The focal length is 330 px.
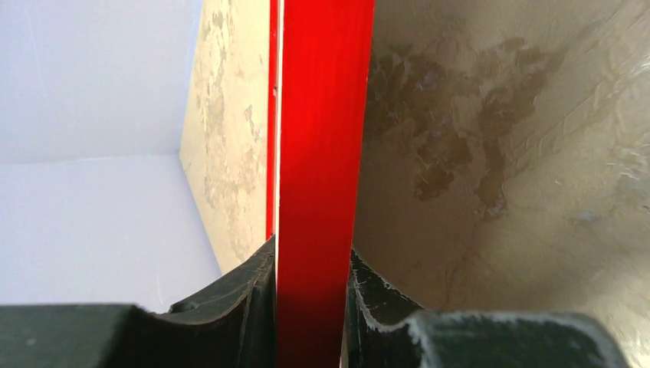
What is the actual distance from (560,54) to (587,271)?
0.119 meters

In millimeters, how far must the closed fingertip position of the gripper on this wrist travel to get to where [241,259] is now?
468

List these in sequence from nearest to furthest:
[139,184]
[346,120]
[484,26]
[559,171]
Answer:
[346,120] < [559,171] < [484,26] < [139,184]

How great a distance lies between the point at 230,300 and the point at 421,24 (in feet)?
0.767

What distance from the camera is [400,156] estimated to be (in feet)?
0.886

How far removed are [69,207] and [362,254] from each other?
2.104ft

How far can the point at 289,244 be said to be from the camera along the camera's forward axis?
8.8 cm

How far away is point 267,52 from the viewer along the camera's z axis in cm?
41.4

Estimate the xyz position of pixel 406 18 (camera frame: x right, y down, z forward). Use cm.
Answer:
(5.7, -12.6, 24.6)

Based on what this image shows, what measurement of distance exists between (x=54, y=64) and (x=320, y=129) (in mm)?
683

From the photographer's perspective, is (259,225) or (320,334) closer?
(320,334)

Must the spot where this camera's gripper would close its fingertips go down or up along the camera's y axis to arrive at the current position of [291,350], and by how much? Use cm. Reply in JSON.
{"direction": "down", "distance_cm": 2.4}

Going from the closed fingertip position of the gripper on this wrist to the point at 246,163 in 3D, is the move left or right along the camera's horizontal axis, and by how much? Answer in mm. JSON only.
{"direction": "left", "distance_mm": 121}

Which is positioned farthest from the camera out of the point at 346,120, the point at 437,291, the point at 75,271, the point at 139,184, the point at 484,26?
the point at 139,184

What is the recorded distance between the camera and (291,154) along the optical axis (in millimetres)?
80

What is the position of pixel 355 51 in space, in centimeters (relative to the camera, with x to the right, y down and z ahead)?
(0.6, -3.1, 7.4)

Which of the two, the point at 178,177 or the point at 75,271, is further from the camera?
the point at 178,177

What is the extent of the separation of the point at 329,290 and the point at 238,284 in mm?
25

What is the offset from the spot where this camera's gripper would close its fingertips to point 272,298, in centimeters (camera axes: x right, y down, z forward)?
(-0.9, 0.9, -5.0)

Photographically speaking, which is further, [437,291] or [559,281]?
[437,291]

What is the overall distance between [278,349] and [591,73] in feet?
0.639

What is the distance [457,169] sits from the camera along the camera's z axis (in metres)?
0.232

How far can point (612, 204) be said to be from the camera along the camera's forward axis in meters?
0.166

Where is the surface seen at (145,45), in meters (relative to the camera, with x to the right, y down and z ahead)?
(-0.336, -0.256, 0.591)

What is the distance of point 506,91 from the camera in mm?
198

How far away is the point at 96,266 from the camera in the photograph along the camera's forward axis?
0.607m

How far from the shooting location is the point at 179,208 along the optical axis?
751mm
